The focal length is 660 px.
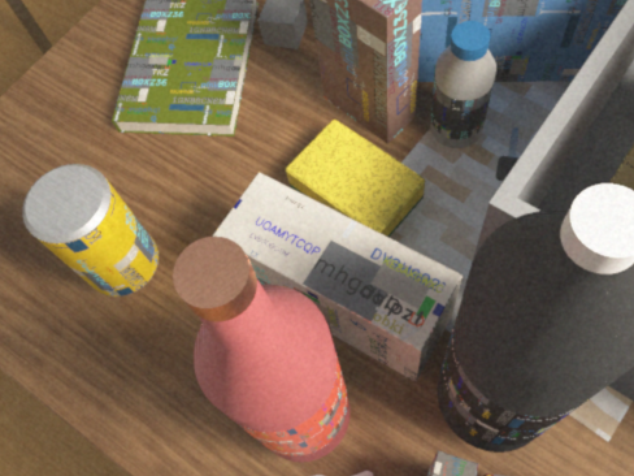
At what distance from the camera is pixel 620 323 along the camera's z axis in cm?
27.2

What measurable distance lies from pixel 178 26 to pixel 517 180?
0.43 metres

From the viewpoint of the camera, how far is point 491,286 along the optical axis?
29.9 centimetres

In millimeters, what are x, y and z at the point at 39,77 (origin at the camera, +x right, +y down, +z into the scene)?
(-292, -169, 703)

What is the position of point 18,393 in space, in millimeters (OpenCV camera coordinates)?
(-533, 278, 1205)

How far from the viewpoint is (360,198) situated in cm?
56.9

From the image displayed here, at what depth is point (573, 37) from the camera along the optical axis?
22.81 inches

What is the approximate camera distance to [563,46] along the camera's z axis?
591 mm

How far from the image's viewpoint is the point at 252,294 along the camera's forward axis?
267 mm

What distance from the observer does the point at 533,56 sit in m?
0.61

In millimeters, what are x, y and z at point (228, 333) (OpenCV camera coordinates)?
(-38, 40, 283)

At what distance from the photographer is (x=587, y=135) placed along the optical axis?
1.986 feet

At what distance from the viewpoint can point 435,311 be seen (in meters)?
0.45
